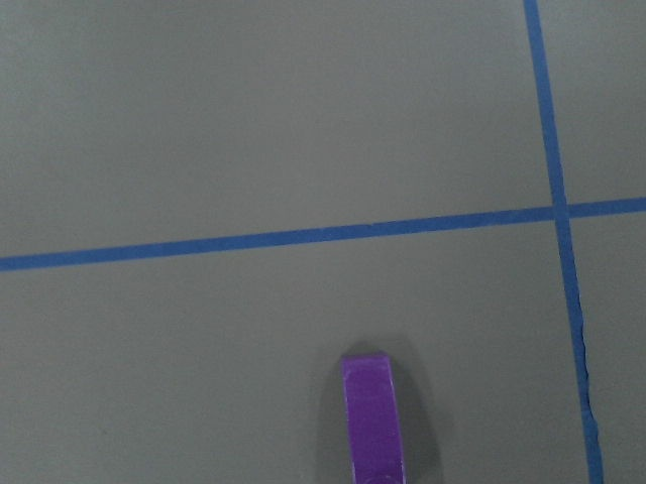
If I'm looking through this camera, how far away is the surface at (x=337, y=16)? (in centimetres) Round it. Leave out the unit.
34
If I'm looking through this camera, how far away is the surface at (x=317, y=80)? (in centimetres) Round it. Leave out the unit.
34
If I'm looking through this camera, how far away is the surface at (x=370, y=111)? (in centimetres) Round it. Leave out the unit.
34
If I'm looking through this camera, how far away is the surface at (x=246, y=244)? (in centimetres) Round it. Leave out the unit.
33
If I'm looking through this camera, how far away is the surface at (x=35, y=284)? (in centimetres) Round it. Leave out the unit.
32
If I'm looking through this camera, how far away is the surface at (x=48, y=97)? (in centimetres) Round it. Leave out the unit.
34
